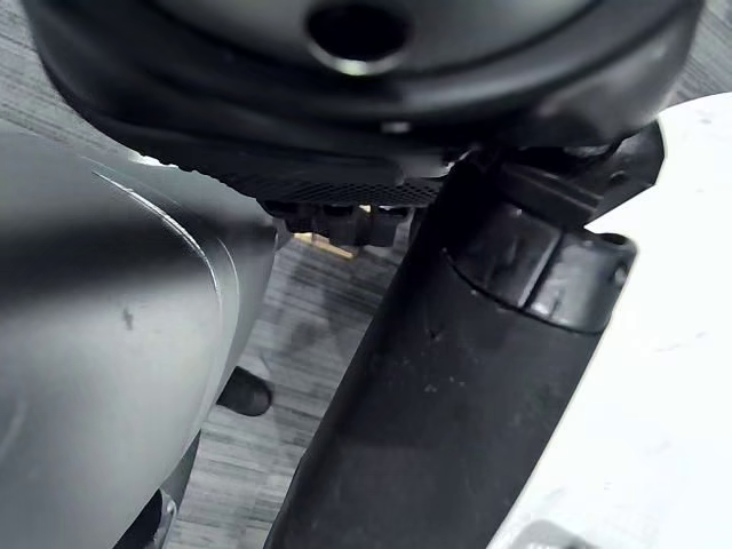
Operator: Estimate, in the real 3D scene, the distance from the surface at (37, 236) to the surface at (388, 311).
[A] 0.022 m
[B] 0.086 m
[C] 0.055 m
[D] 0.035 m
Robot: [B] 0.086 m
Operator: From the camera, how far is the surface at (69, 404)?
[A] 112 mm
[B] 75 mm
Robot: [B] 75 mm
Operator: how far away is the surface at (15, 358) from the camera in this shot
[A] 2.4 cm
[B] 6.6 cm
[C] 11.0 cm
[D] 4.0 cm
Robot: [B] 6.6 cm
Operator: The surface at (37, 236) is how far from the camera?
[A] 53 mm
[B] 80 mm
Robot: [B] 80 mm
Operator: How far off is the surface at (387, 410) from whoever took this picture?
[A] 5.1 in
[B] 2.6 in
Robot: [B] 2.6 in
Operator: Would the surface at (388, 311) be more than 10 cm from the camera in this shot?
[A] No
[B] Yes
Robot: [A] No
